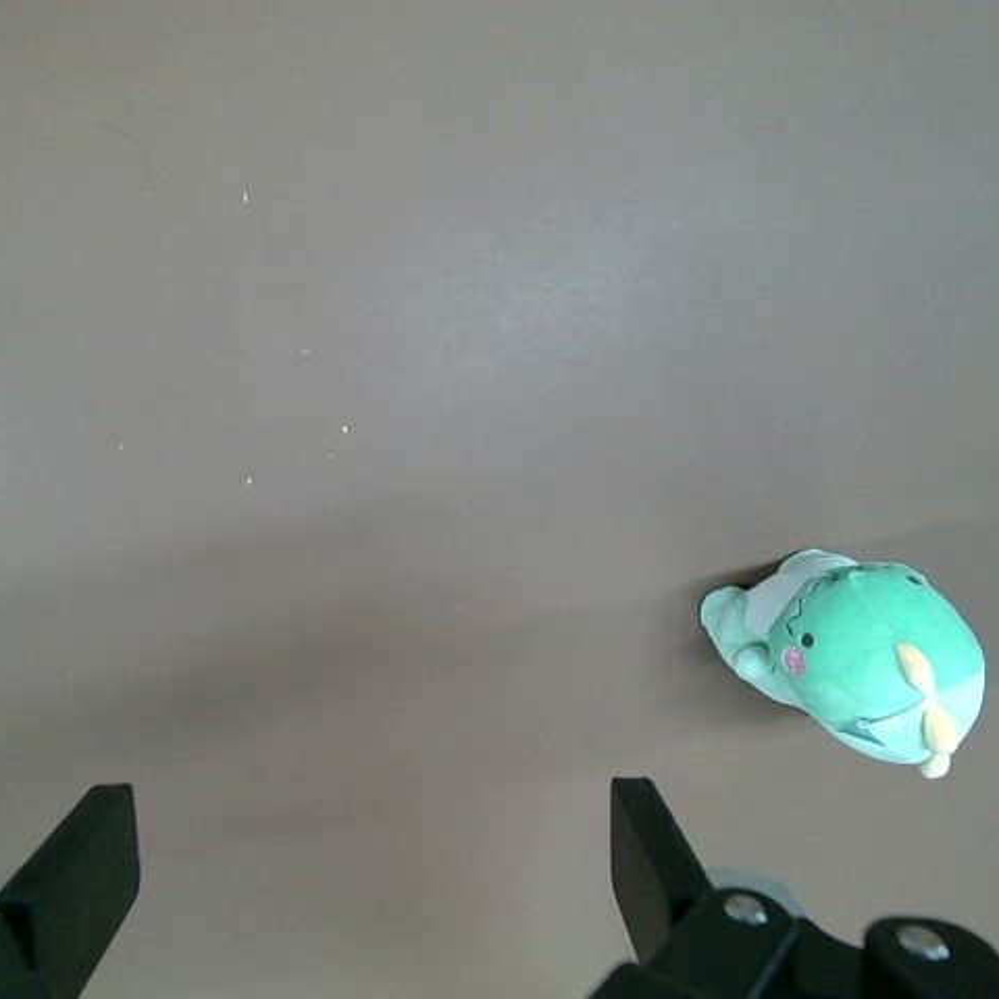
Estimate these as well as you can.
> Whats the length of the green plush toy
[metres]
approximately 0.151 metres
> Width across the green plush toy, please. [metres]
approximately 0.098 metres
